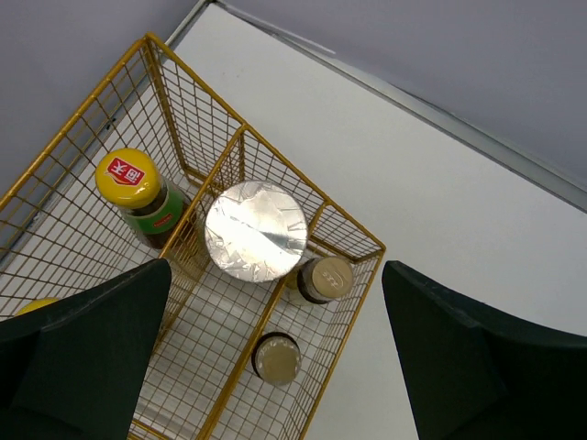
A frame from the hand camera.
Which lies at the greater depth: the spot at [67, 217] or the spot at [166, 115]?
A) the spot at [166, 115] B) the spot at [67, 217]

B) the spot at [67, 217]

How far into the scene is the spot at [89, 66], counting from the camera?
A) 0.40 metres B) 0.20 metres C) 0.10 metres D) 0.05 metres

A) 0.40 metres

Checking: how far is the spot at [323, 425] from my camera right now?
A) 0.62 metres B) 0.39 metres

B) 0.39 metres

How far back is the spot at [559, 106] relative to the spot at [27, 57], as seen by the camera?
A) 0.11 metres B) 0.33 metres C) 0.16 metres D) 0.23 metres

A) 0.11 metres

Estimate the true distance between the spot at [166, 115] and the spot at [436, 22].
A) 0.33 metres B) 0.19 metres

A) 0.33 metres

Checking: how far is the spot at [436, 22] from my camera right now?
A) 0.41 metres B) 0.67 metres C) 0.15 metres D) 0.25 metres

A) 0.41 metres

